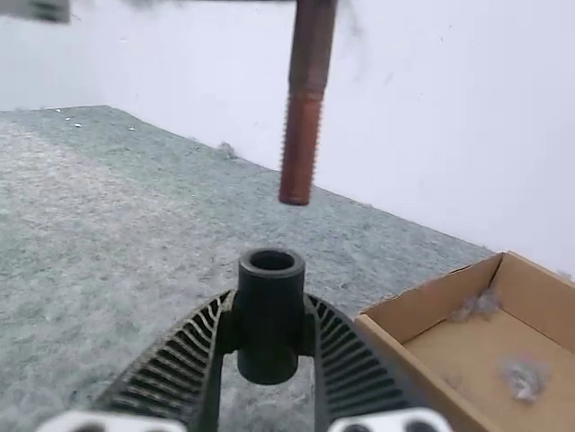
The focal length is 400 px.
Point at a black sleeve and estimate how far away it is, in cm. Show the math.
Position in the image: (270, 310)
Edge pixels: (269, 247), (269, 384)
Span in pixels = 384 - 247 = 137 px
Physical span ≈ 4.0 cm
Depth = focal length × physical span / span in pixels = 400 × 4.0 / 137 = 11.7 cm
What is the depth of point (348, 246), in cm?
32.0
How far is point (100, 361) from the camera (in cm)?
18.9
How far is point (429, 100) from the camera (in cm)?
34.2
